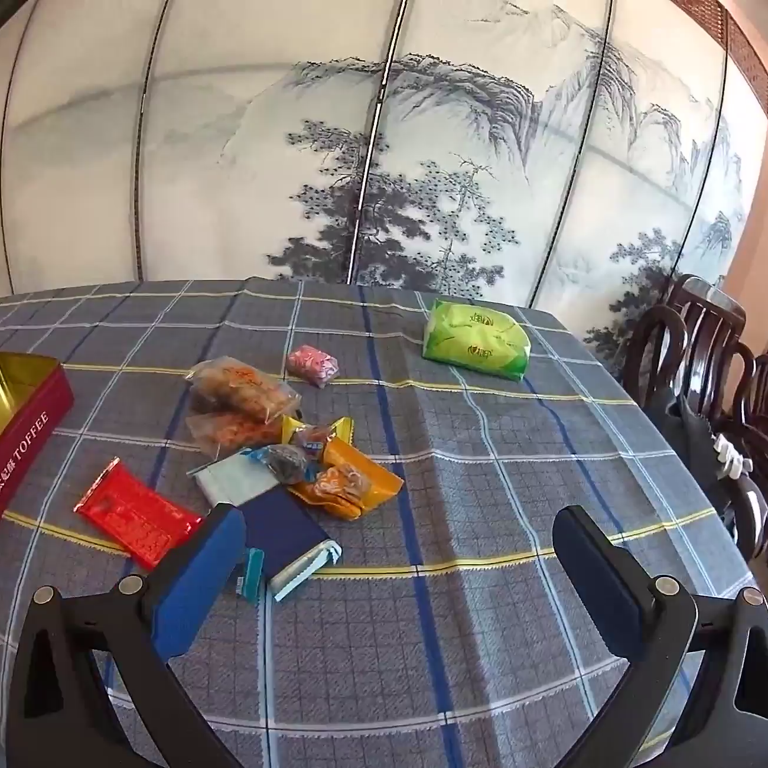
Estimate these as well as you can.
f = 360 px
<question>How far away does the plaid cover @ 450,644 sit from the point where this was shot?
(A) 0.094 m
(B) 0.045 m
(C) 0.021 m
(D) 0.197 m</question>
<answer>D</answer>
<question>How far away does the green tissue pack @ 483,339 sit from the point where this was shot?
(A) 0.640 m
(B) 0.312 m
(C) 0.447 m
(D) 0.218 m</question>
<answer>C</answer>
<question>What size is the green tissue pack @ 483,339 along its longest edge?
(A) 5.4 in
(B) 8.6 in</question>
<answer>A</answer>
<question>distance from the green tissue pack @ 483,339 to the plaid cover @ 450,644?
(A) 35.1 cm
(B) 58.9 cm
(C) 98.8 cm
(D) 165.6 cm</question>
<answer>A</answer>
